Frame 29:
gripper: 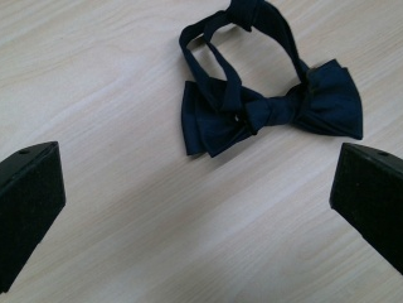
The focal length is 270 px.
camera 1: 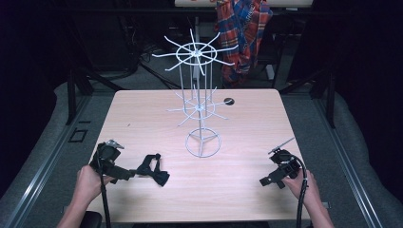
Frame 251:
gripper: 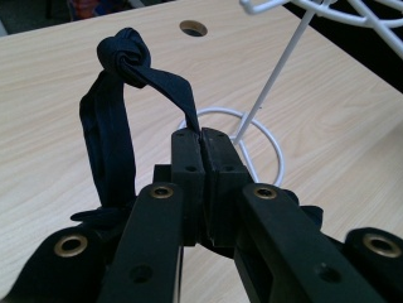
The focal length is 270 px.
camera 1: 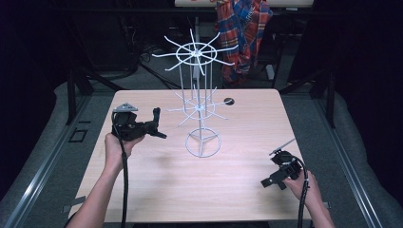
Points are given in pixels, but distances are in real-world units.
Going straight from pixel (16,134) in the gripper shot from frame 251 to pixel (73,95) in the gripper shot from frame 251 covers 0.08 meters.
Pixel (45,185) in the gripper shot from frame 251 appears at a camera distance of 0.26 meters.
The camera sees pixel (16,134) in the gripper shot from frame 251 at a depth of 0.28 meters.
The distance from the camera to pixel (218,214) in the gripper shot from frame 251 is 0.09 meters.
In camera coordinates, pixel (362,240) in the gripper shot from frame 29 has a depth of 0.18 meters.
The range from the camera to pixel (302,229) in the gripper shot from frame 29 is 0.18 meters.
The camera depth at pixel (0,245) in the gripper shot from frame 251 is 0.22 meters.
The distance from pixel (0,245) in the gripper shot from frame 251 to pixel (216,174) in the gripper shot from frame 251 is 0.23 meters.
